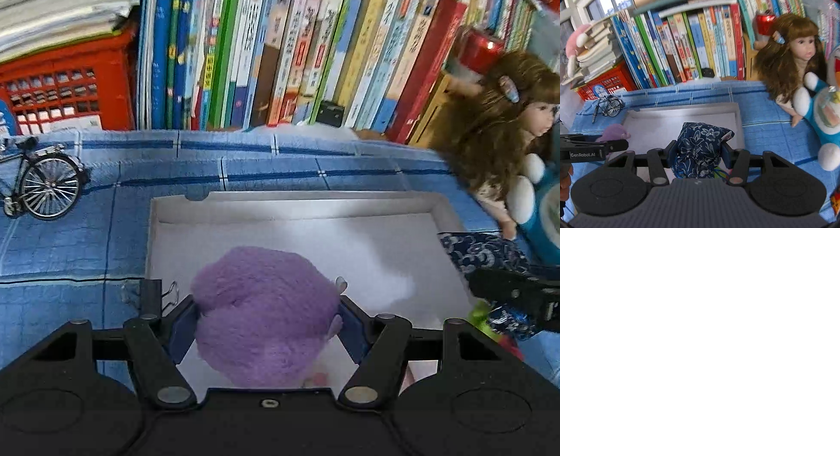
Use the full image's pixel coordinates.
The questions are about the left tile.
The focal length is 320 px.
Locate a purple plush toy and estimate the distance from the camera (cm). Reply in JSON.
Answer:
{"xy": [267, 314], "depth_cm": 12.4}

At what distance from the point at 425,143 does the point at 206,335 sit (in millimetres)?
422

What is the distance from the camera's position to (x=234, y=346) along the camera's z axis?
0.121 meters

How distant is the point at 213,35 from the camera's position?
10.32 inches

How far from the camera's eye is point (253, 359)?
11.9cm

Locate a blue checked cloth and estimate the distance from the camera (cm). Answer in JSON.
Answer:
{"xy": [36, 254], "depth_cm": 21.1}

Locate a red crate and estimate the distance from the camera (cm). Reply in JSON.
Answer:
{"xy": [36, 95], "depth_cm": 22.2}

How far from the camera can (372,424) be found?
0.167 feet

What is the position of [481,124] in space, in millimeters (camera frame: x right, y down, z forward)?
(256, -129, 333)

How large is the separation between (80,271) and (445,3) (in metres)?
0.466

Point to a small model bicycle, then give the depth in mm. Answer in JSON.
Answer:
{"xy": [18, 190], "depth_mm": 226}

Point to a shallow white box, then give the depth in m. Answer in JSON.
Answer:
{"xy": [297, 203], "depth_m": 0.275}

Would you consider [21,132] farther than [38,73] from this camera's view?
Yes

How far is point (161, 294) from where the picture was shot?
0.193 meters

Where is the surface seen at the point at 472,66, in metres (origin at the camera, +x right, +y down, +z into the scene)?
(0.259, -0.214, 0.331)

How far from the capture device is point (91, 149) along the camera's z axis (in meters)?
0.272

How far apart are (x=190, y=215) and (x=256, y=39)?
194mm

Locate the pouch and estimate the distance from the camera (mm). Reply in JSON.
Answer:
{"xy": [482, 254], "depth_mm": 182}

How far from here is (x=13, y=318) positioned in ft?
0.570

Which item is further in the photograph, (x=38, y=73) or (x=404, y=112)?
(x=404, y=112)

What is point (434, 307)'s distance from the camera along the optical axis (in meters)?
0.262

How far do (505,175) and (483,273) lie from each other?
261 millimetres

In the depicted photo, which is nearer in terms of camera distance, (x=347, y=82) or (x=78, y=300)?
(x=78, y=300)
